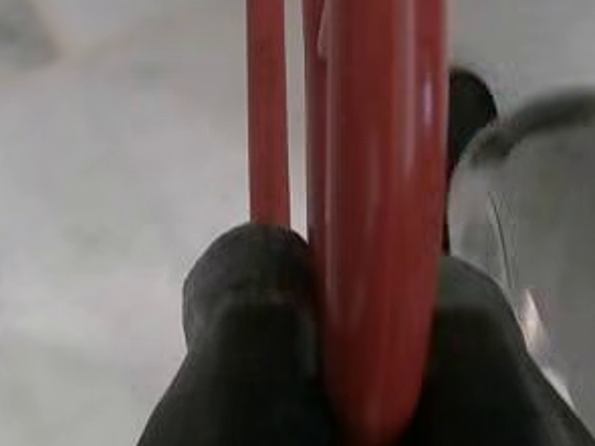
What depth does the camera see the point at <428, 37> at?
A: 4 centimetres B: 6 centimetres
B
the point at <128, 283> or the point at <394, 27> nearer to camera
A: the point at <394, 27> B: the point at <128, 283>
A
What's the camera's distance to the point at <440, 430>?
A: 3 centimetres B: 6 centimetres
B
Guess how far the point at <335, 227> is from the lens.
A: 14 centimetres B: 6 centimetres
B
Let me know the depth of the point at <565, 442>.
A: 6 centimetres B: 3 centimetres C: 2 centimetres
A
